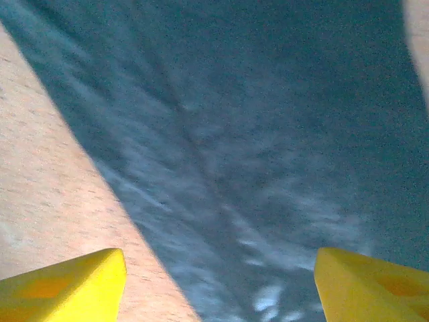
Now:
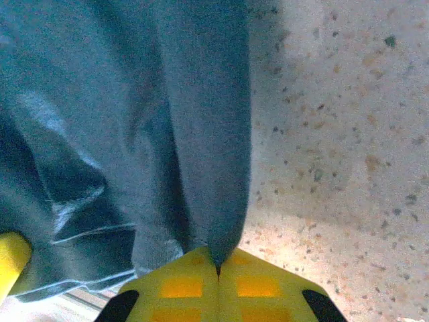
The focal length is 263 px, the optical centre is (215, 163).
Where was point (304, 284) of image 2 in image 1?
on the gripper
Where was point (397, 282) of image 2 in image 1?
out of view
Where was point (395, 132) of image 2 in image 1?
out of view
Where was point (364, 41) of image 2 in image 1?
out of view
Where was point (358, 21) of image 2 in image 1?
out of view
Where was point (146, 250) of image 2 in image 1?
out of view
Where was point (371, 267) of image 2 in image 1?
out of view
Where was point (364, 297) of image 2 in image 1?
out of view
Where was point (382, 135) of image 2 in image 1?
out of view
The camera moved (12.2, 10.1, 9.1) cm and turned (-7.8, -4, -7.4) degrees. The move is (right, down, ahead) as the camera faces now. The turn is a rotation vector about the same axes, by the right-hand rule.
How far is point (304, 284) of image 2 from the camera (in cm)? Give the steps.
Same point in image 1: it moves with the camera, so can't triangulate
Depth ≈ 6.6 cm
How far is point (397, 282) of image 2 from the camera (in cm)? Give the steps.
Same point in image 1: out of view, so can't triangulate
Depth ≈ 9.8 cm
